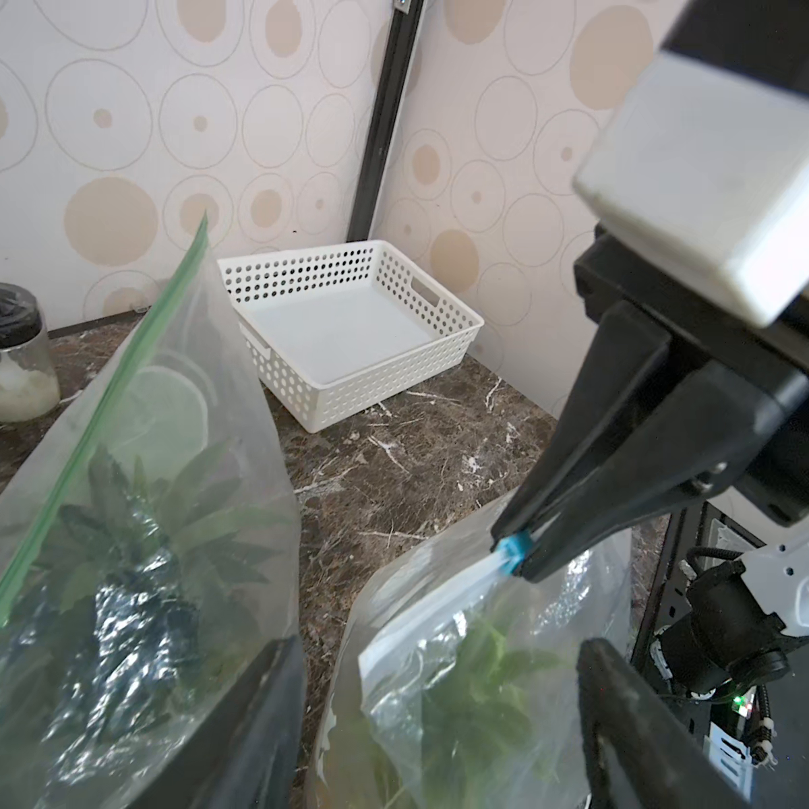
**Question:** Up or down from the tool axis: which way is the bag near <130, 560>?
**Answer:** Shift down.

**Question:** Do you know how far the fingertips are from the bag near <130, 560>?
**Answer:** I'd put it at 11.3 centimeters.

